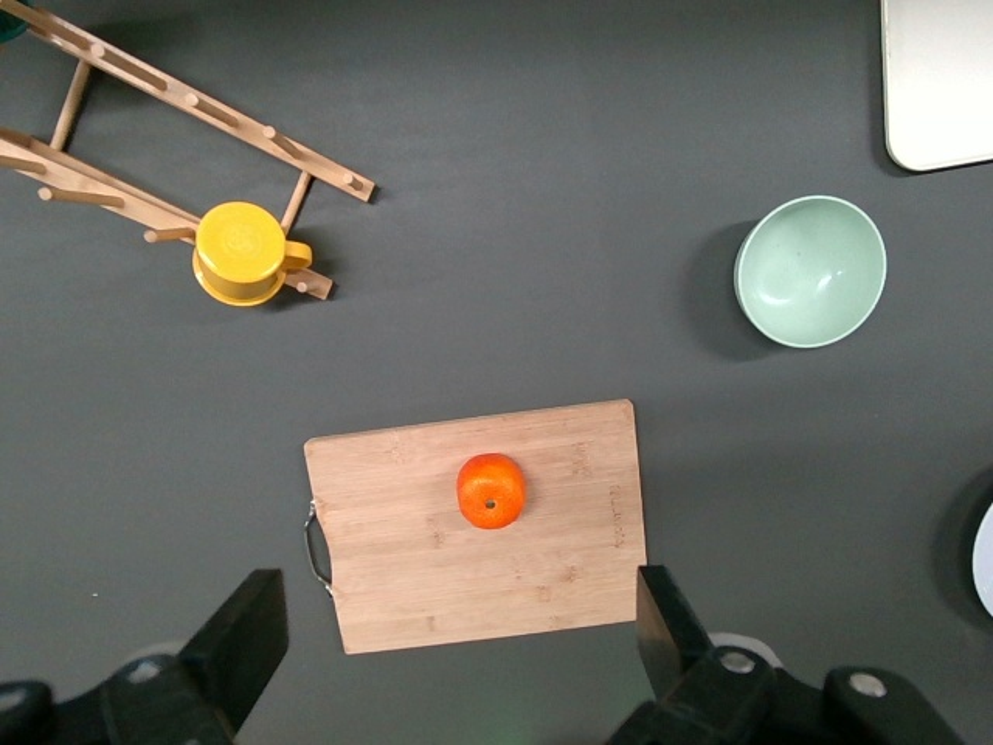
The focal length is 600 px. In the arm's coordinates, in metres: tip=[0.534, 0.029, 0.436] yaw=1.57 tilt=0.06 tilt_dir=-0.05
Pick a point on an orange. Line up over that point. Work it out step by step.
Orange: pixel (491, 488)
Spot straight below the gripper: (492, 374)
Gap right in the image: about -0.002 m
Gap up in the image: about -0.095 m
Image right, in the arm's axes = (cos(yaw), sin(yaw)) = (cos(1.57), sin(1.57)) = (0.001, 1.000)
Image up, in the arm's axes = (-sin(yaw), cos(yaw)) = (-1.000, 0.001)
Move = gap right * image right + gap up * image up = -0.002 * (0.001, 1.000) + (-0.095) * (-1.000, 0.001) = (0.095, -0.002) m
New position = tip + move = (0.534, 0.029) + (0.095, -0.002) = (0.629, 0.027) m
Distance to move = sqrt(0.095^2 + (-0.002)^2) = 0.095 m
Lined up already (within 0.02 m)? 0.095 >= 0.02, so no
